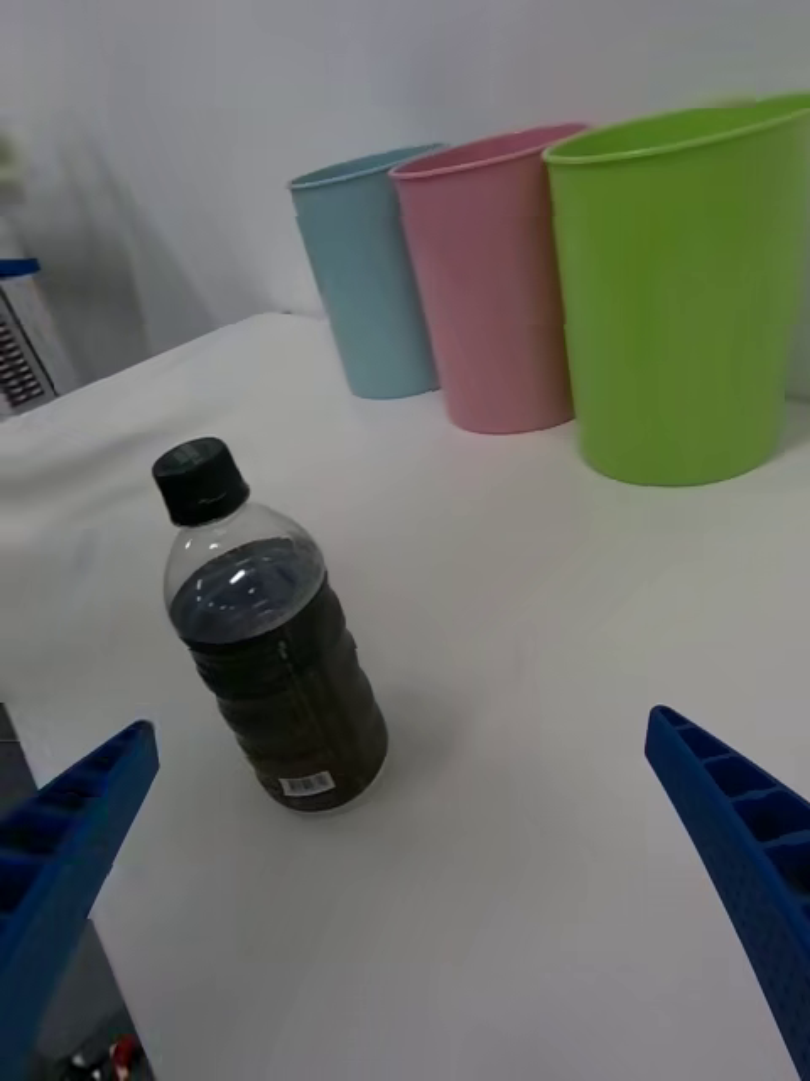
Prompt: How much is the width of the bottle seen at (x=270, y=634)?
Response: Close to 6.2 cm.

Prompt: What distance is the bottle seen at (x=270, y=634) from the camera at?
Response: 25.8 cm or so.

